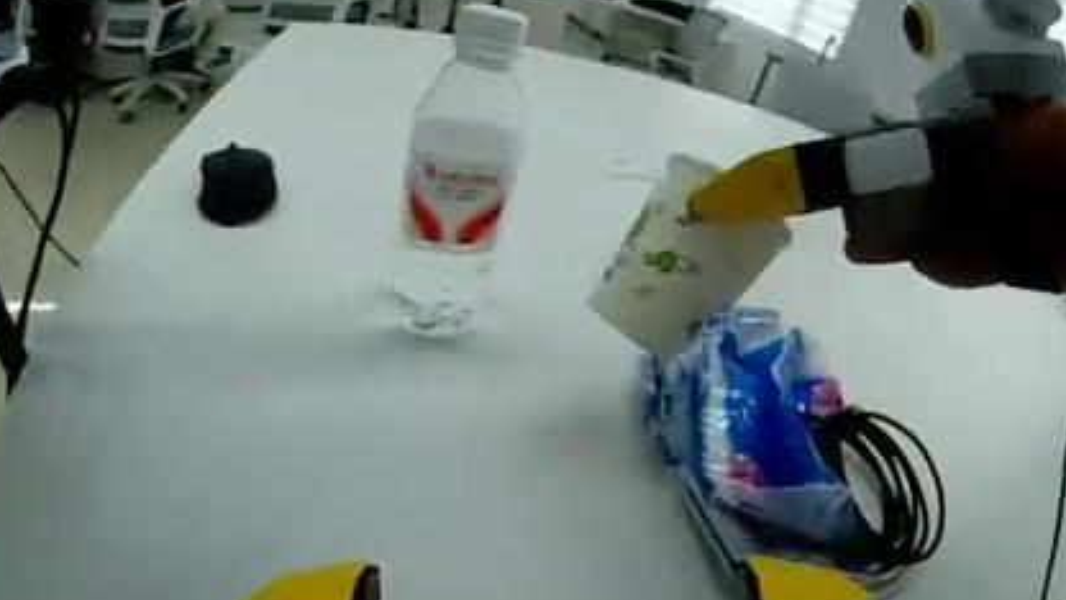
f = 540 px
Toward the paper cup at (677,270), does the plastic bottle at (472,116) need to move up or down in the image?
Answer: down
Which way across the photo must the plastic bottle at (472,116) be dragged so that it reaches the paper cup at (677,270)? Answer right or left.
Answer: right
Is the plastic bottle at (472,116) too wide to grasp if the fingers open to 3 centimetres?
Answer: Yes.
